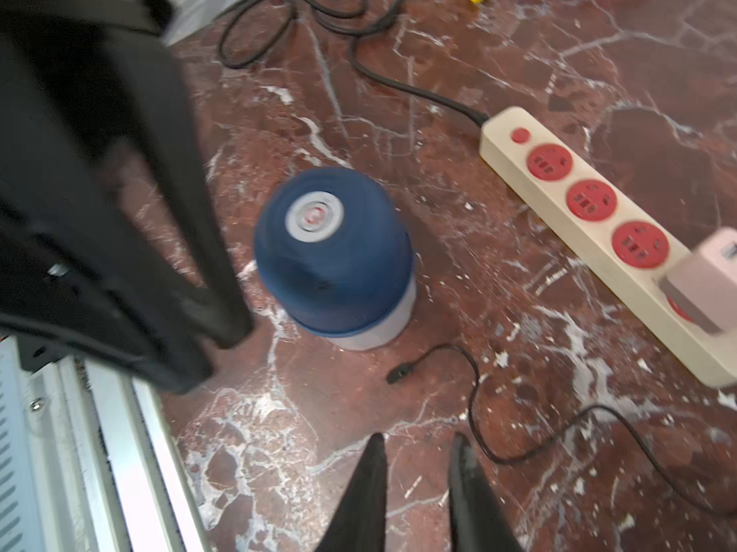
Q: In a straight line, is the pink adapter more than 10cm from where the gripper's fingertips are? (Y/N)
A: Y
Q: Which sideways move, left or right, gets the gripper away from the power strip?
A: left
